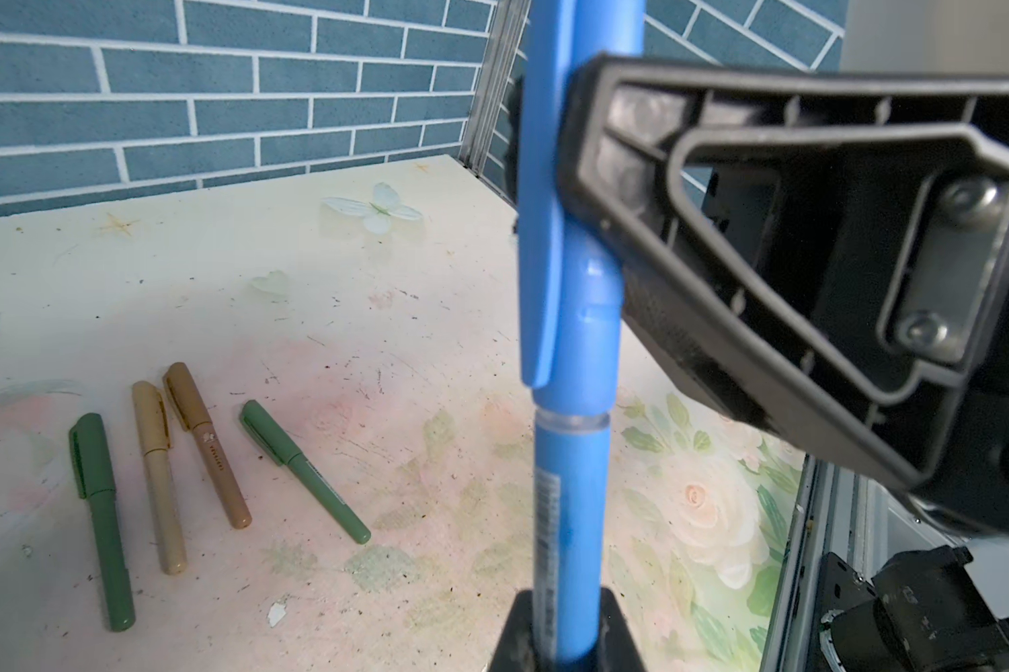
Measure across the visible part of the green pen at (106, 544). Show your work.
Actual size ≈ 13.8 cm
Edges: (83, 416), (122, 630)
Size in the image = √((122 - 83)² + (630 - 416)²) = 218 px
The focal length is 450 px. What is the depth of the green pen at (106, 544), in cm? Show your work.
Depth = focal length · actual size / size in the image = 450 · 13.8 / 218 = 28.5 cm
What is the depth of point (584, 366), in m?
0.063
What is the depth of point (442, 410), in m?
0.428
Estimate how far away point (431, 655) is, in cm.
30.1
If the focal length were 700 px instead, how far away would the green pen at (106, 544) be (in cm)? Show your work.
Depth = focal length · actual size / size in the image = 700 · 13.8 / 218 = 44.3 cm
